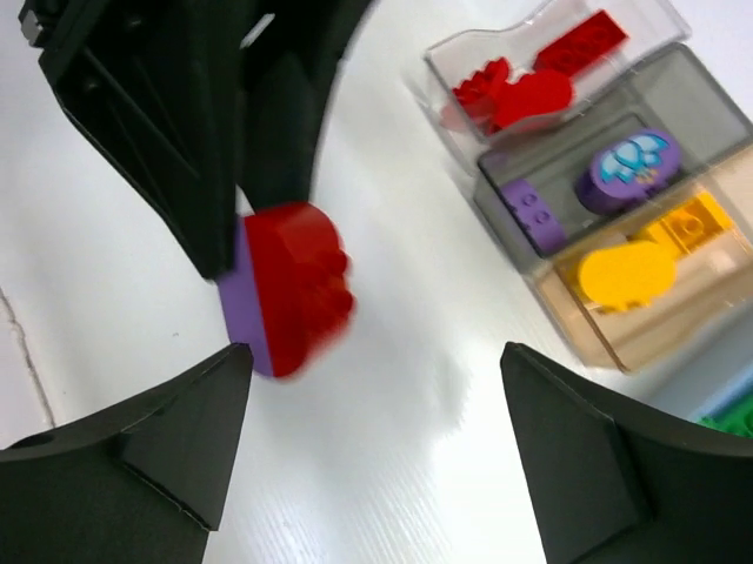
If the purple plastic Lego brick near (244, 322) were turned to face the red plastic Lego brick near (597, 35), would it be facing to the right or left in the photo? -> right
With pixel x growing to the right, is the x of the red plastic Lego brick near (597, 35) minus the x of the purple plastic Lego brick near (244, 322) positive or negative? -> positive
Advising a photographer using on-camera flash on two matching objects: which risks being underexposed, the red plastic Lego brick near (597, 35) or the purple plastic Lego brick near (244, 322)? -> the red plastic Lego brick
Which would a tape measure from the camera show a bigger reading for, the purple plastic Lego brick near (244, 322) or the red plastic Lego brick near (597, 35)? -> the red plastic Lego brick
